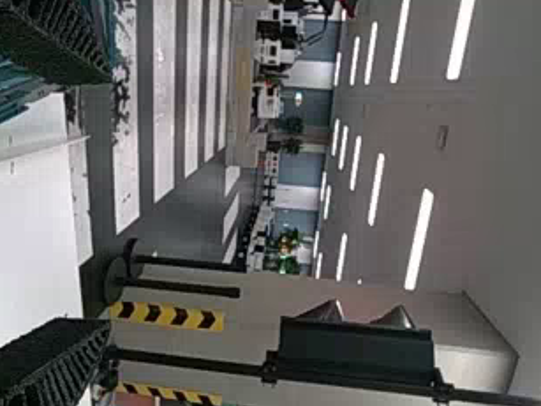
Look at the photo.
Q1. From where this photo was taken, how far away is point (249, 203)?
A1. approx. 38.8 feet

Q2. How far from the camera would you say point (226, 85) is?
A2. approx. 20.0 feet

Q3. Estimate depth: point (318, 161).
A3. approx. 49.7 feet

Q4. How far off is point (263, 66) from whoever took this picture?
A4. approx. 31.8 feet

